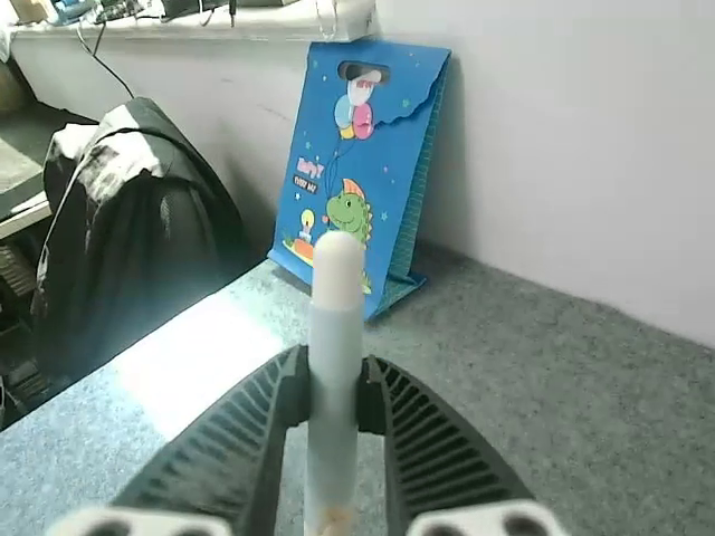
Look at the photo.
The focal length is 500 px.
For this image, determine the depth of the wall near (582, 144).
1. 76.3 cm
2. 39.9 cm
2. 39.9 cm
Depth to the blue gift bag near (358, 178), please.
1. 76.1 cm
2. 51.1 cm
2. 51.1 cm
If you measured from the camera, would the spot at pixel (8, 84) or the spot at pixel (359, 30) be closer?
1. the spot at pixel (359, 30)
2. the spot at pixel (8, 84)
1. the spot at pixel (359, 30)
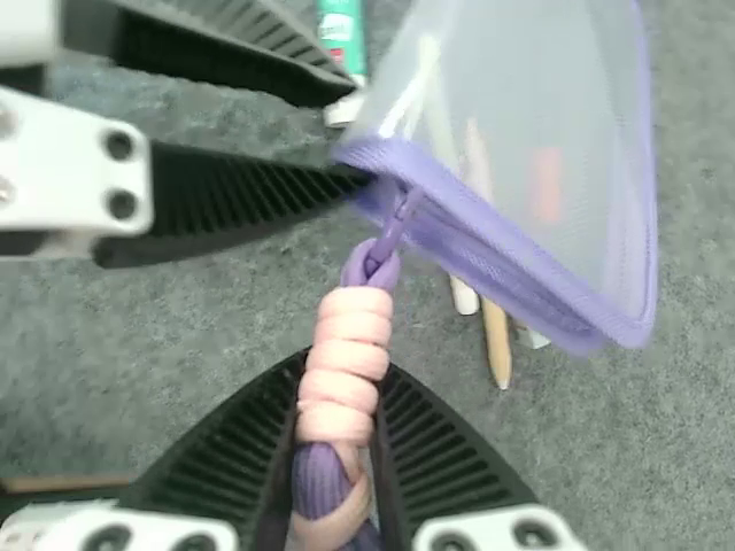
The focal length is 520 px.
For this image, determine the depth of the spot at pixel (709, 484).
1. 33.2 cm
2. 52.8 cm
1. 33.2 cm
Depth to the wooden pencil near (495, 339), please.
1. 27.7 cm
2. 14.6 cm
1. 27.7 cm
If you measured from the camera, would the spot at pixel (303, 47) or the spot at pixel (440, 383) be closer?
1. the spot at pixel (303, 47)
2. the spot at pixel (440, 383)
1. the spot at pixel (303, 47)
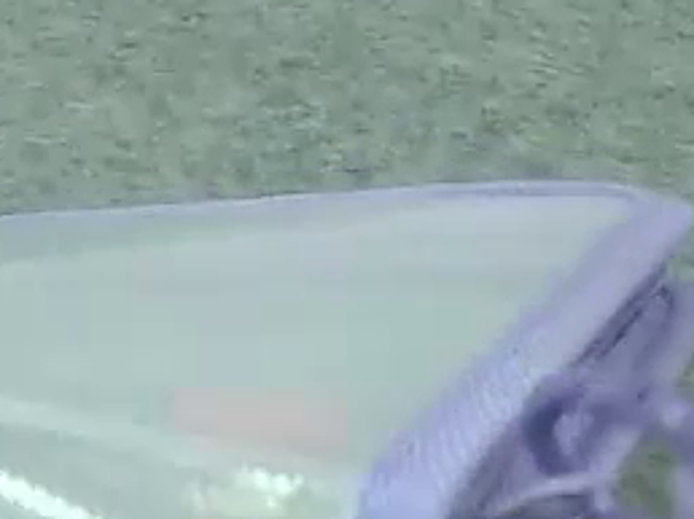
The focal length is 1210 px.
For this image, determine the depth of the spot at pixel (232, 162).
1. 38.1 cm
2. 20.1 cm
1. 38.1 cm
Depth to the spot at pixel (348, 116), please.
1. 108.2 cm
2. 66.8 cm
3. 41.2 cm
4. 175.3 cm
3. 41.2 cm
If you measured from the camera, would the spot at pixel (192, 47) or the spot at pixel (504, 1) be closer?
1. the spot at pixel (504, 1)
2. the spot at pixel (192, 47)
2. the spot at pixel (192, 47)
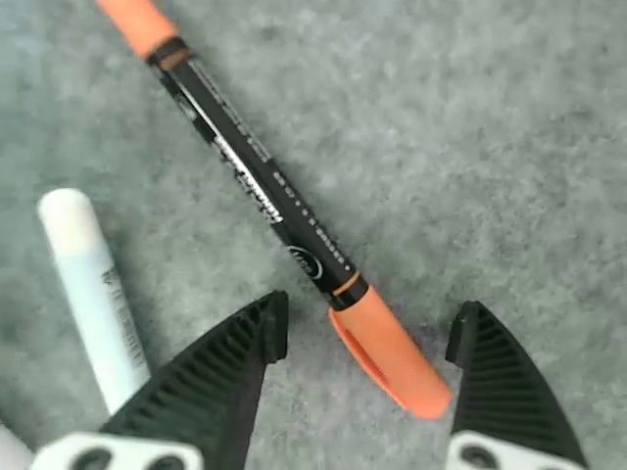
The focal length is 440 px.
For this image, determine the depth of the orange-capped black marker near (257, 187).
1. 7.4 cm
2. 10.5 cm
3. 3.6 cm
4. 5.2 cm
2. 10.5 cm
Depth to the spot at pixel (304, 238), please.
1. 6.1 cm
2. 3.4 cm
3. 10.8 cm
3. 10.8 cm
